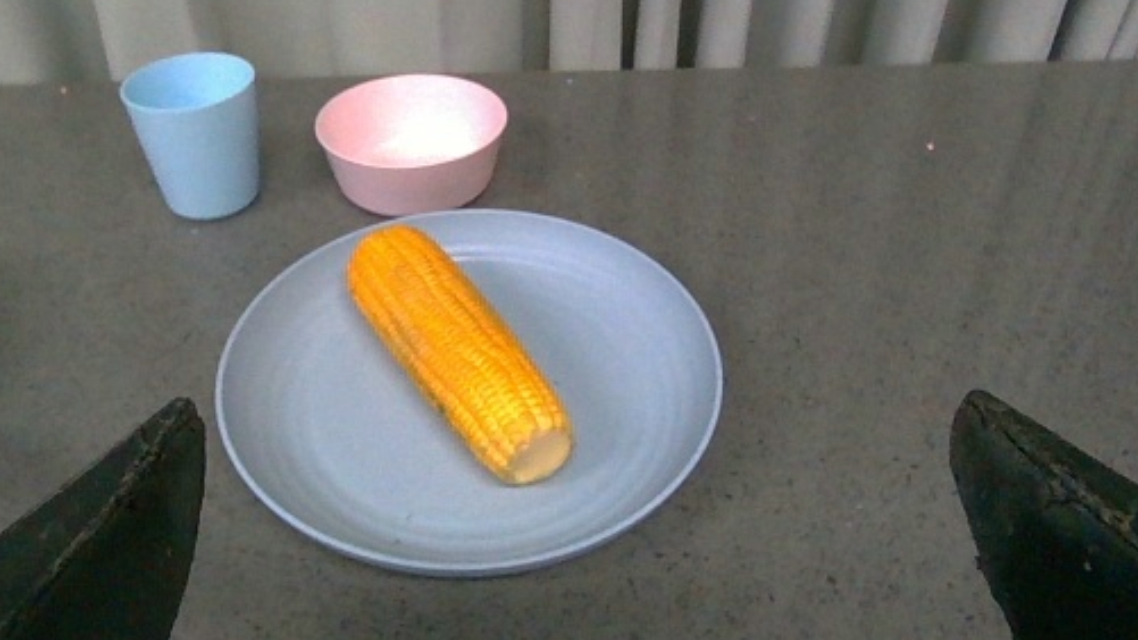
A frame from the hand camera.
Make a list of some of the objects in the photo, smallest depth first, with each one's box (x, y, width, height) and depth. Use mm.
- yellow corn cob: [348, 225, 224, 258], 396 mm
- light gray plate: [216, 209, 506, 367], 408 mm
- light blue cup: [120, 52, 139, 168], 504 mm
- pink bowl: [316, 75, 191, 141], 611 mm

